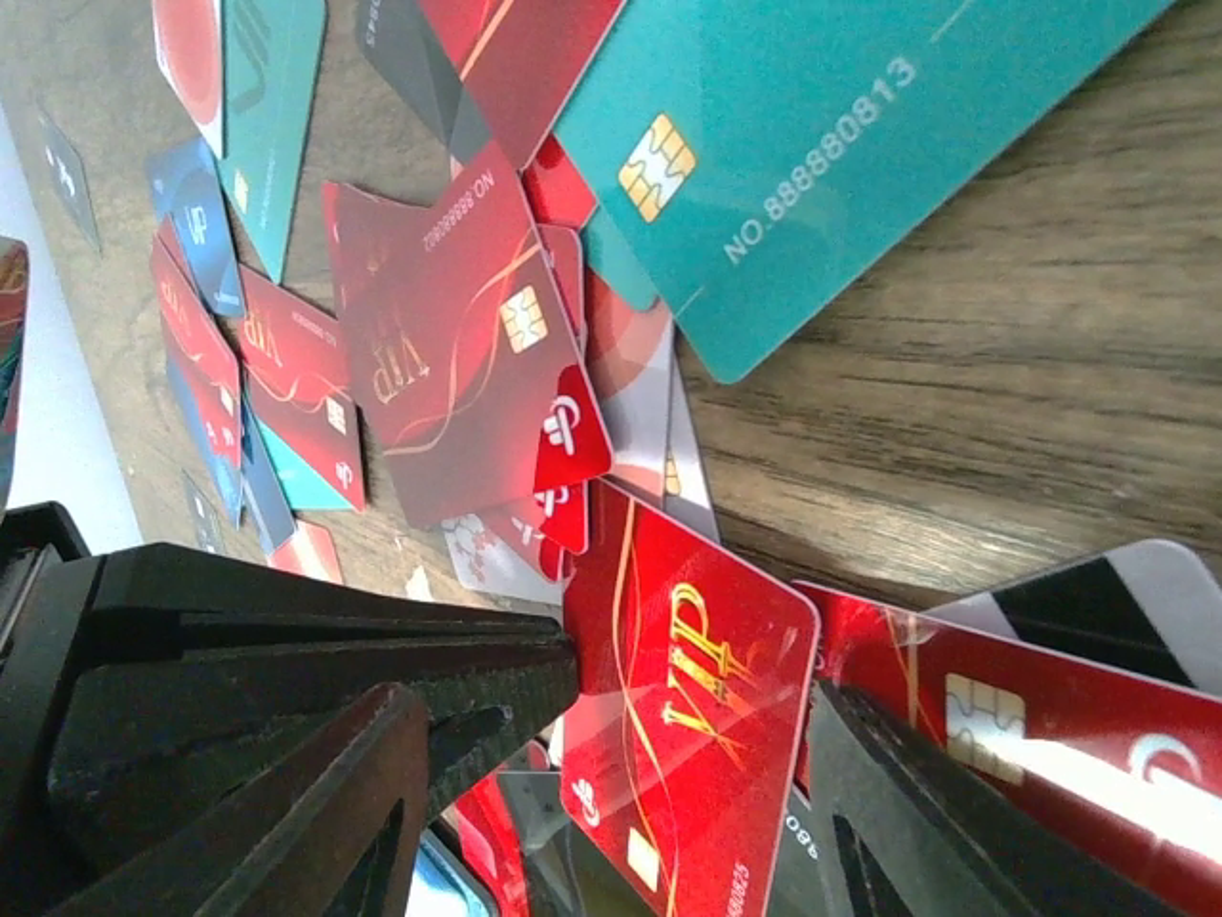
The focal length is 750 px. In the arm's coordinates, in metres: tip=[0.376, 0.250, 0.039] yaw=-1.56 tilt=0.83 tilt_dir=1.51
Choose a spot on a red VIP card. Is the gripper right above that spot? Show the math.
Red VIP card: at (694, 640)
Going straight down, the gripper lands at: (729, 657)
Gap right in the image ≈ -0.007 m
Gap up in the image ≈ -0.001 m
Image right, in the arm's axes = (cos(yaw), sin(yaw)) = (cos(-1.56), sin(-1.56)) = (0.011, -1.000)
Image up, in the arm's axes = (-sin(yaw), cos(yaw)) = (1.000, 0.011)
Move = gap right × image right + gap up × image up = -0.007 × (0.011, -1.000) + (-0.001) × (1.000, 0.011) = (-0.001, 0.007) m
New position = tip + move = (0.376, 0.250) + (-0.001, 0.007) = (0.375, 0.257) m
Distance to move = √((-0.001)² + 0.007²) = 0.007 m
Lined up (within 0.02 m)? 0.007 < 0.02, so yes
